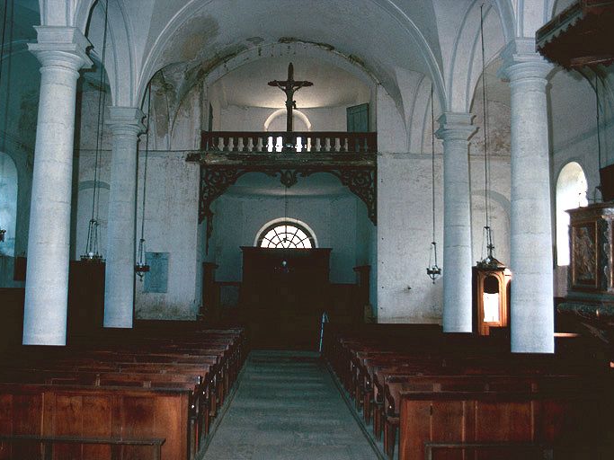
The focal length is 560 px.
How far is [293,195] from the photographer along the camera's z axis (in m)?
21.8

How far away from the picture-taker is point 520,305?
24.2 ft

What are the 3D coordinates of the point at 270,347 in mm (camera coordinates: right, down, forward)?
(-1125, 3574, 16995)

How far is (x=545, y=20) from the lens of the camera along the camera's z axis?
7.68 metres

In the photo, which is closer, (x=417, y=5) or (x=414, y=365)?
(x=414, y=365)

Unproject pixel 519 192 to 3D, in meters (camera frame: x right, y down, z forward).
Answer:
(2.84, -0.50, 7.55)

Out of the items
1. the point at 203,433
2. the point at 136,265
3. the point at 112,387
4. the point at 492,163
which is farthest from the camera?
the point at 492,163

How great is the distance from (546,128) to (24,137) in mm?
13171

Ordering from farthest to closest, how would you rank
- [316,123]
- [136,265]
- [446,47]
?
[316,123], [136,265], [446,47]

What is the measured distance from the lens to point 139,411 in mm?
4576

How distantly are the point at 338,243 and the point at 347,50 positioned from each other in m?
7.97

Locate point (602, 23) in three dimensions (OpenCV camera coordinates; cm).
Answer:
(226, -158, 432)

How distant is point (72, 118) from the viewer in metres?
7.72

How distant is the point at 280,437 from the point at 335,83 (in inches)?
613

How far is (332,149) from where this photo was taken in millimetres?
16348

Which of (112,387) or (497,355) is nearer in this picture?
(112,387)

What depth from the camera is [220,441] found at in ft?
19.6

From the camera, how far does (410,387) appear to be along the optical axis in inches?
206

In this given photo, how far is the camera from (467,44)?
37.0 feet

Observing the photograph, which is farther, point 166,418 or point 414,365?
point 414,365

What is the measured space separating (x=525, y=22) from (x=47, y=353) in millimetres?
7610

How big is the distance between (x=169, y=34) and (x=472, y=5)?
6420 millimetres

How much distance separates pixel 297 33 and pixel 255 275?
860 cm
